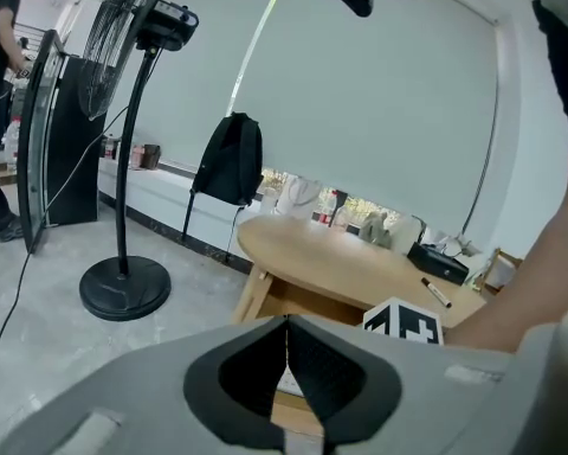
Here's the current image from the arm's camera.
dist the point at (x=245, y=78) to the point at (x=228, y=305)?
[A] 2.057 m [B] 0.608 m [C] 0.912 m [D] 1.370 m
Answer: D
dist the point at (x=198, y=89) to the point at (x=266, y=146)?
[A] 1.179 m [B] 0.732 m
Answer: B
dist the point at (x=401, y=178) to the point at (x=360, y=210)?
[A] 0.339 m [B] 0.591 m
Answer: A
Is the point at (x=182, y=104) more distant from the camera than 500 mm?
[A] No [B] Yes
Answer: B
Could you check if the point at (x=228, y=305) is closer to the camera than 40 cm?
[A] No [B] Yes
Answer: A
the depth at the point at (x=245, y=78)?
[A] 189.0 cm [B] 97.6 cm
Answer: B
